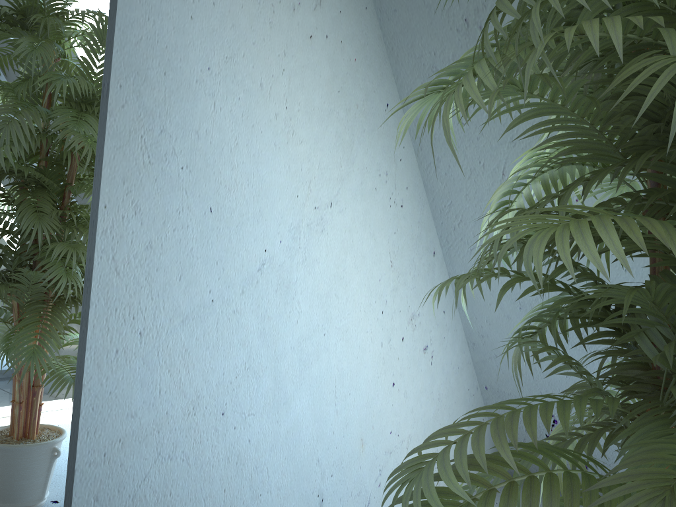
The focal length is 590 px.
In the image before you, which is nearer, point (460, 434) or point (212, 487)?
point (460, 434)

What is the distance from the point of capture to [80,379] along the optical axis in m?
1.21

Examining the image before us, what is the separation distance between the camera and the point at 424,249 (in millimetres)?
2230

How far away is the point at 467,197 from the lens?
2123 mm

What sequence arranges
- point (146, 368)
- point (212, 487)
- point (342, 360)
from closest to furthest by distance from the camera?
point (146, 368), point (212, 487), point (342, 360)

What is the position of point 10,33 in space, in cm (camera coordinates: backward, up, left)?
(-108, 41, 61)

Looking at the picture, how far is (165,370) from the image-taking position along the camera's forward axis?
1357 mm

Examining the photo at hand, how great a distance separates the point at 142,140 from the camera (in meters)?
1.29

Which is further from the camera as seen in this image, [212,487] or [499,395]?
[499,395]

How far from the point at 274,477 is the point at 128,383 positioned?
580mm

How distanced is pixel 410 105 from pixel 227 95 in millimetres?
799

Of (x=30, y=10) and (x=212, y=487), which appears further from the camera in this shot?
(x=212, y=487)

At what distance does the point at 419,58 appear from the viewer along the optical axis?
1927 mm

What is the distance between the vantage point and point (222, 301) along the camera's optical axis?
148 centimetres

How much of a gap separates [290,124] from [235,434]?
0.85 m

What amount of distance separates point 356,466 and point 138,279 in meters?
1.06

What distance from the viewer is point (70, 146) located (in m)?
1.18

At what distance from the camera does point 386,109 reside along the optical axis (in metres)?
2.00

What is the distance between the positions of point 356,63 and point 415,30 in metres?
0.22

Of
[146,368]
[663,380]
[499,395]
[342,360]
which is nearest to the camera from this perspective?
[663,380]

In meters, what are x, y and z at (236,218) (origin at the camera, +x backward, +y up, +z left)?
(-1.50, 0.09, 0.26)

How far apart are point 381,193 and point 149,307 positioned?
37.3 inches

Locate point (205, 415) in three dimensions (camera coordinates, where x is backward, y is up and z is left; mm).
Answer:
(-1454, -402, 329)
